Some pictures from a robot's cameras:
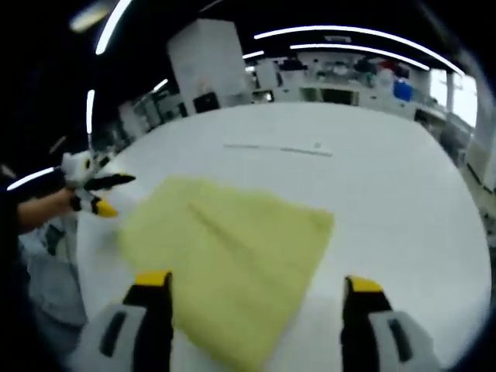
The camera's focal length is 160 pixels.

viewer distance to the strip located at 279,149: 37.2cm
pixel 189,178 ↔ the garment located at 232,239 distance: 21.8cm
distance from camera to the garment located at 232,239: 20.2cm
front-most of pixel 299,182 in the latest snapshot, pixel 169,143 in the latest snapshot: pixel 299,182 in the latest snapshot
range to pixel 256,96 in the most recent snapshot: 258.3cm
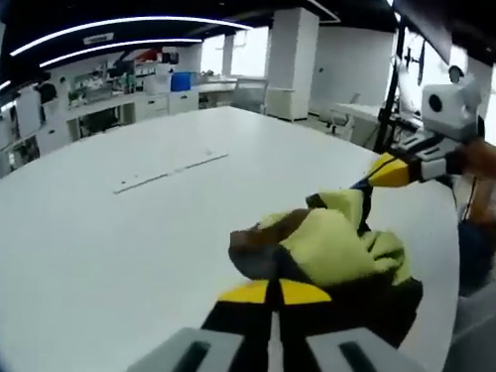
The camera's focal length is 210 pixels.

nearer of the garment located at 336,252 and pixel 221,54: the garment located at 336,252
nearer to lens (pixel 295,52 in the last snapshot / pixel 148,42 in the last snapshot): pixel 295,52 in the last snapshot
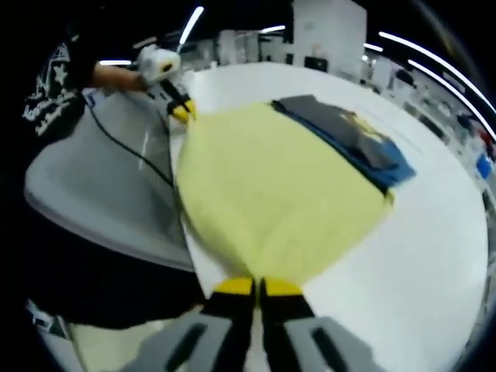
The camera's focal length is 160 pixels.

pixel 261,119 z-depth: 29.8cm
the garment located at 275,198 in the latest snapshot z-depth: 17.7cm
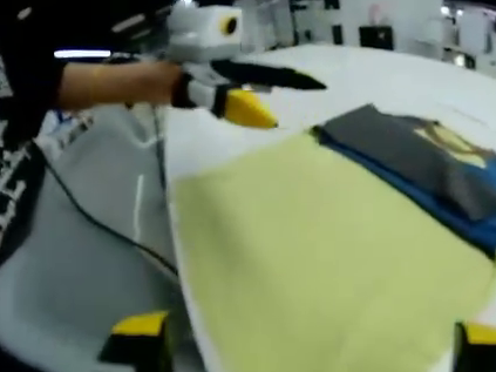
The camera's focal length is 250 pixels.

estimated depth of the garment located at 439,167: 23.6cm
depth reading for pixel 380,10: 190.8cm
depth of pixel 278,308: 17.7cm
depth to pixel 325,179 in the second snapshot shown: 44.8cm
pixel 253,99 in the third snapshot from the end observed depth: 261.2cm
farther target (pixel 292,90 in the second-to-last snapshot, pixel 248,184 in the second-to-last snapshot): pixel 292,90 in the second-to-last snapshot
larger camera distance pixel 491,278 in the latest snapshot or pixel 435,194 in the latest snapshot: pixel 435,194 in the latest snapshot
